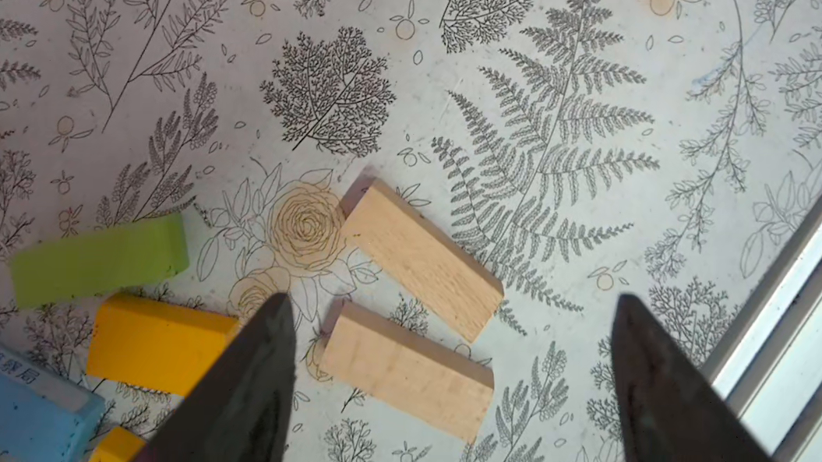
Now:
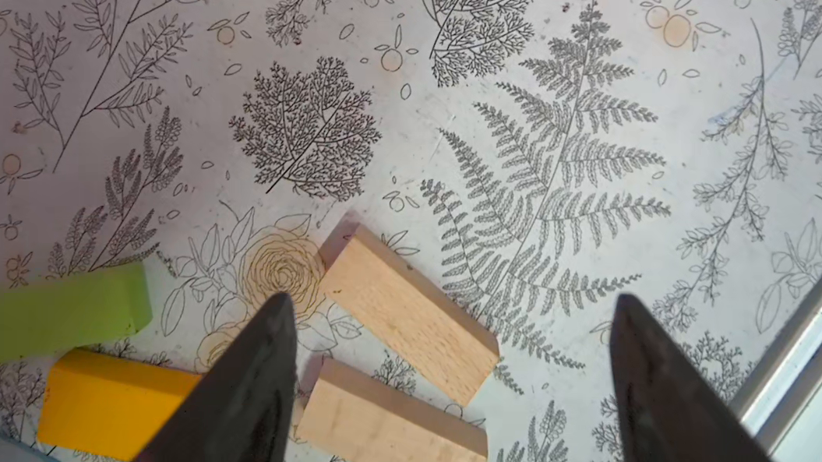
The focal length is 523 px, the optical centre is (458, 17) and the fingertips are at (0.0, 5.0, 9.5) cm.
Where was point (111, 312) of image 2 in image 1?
[152, 258]
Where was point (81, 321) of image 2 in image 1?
[125, 267]
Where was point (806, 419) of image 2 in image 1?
[789, 358]
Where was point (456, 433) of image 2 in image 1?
[465, 369]
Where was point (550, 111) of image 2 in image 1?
[548, 74]
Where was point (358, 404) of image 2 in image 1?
[375, 340]
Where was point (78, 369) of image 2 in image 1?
[123, 308]
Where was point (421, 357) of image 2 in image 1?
[433, 295]
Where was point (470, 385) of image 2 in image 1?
[477, 320]
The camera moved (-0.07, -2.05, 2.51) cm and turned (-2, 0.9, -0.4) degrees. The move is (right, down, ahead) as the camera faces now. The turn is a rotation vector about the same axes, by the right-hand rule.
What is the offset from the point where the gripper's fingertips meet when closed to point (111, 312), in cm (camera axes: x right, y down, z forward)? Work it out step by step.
In image 1: (152, 258)
Lens distortion: small
With the camera's turn undone = (152, 258) rotated by (2, -0.9, 0.4) degrees = (144, 236)
Disparity in y = 236 − 312 = -76 px
Pixels from centre = 236 − 17 = 219 px
Depth = (focal length × move down − pixels from centre × move ahead) / disparity = (523 × (-2.05) − 219 × 2.51) / (-76) = (-1072.15 − 549.69) / (-76) = -1621.84 / (-76) = 21.3 cm
Right of the camera ≈ -14.1 cm
Down from the camera ≈ 11.2 cm
Offset = (right, down, depth) − fingertips = (-14.1, 11.2, 21.3) − (0.0, 5.0, 9.5) = (-14.1, 6.2, 11.8) cm
Between the fingers? no
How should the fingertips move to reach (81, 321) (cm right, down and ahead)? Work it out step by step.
In image 1: (125, 267)
Lens distortion: small
With the camera's turn undone = (125, 267) rotated by (2, -0.9, 0.4) degrees = (117, 245)
Disparity in y = 245 − 321 = -76 px
Pixels from centre = 245 − 17 = 228 px
Depth = (focal length × move down − pixels from centre × move ahead) / disparity = (523 × (-2.05) − 228 × 2.51) / (-76) = (-1072.15 − 572.28) / (-76) = -1644.43 / (-76) = 21.6 cm
Right of the camera ≈ -15.6 cm
Down from the camera ≈ 11.7 cm
Offset = (right, down, depth) − fingertips = (-15.6, 11.7, 21.6) − (0.0, 5.0, 9.5) = (-15.6, 6.7, 12.1) cm
Between the fingers? no
